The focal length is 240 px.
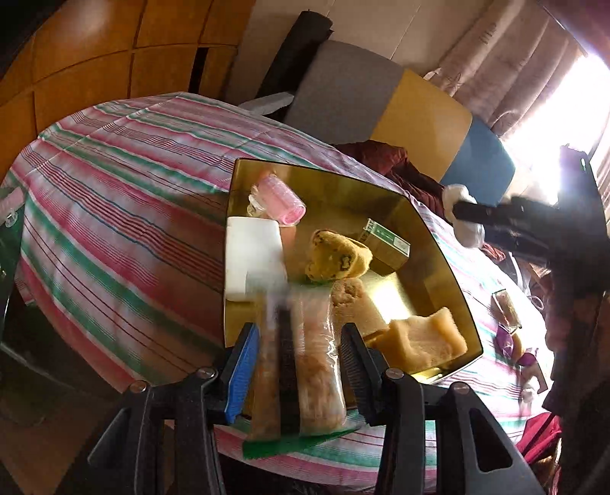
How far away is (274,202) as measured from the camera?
0.869 ft

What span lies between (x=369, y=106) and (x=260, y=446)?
42.43 inches

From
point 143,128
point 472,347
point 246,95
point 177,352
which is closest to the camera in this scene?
point 177,352

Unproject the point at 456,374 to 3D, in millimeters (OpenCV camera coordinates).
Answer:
(204, 141, 230)

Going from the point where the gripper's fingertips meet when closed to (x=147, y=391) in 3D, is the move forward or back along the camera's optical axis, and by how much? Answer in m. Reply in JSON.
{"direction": "back", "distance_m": 0.071}

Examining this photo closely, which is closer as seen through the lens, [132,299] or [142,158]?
[132,299]

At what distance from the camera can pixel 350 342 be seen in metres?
0.099

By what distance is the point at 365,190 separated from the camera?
0.334 meters

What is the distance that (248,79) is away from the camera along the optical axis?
3.334ft

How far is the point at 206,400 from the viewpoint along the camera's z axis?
2.52 inches

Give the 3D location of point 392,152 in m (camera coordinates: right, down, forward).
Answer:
(0.265, -0.325, 0.579)

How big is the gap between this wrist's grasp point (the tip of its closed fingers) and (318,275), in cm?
9.2

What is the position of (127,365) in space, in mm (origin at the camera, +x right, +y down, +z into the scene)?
(-138, 80, 138)

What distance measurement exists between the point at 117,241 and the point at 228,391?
0.222 metres

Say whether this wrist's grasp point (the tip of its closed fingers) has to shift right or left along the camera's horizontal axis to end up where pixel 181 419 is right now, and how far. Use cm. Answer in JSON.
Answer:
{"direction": "left", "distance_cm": 3.3}

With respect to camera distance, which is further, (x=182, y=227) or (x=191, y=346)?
(x=182, y=227)

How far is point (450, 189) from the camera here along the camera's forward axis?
0.180m

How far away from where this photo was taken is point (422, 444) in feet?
0.137

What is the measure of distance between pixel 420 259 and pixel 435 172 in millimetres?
812

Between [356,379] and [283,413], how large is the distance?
0.036m

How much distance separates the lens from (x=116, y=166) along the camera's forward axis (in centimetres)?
25.5

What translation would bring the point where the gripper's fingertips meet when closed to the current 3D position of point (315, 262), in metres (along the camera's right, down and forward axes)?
(0.015, -0.038, 0.087)

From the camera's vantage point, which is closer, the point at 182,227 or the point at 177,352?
the point at 177,352

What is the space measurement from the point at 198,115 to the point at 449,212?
53.4cm

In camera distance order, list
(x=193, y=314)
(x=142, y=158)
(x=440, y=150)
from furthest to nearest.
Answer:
1. (x=440, y=150)
2. (x=142, y=158)
3. (x=193, y=314)

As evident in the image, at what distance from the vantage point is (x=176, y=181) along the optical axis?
0.276 m

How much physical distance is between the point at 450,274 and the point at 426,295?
0.162ft
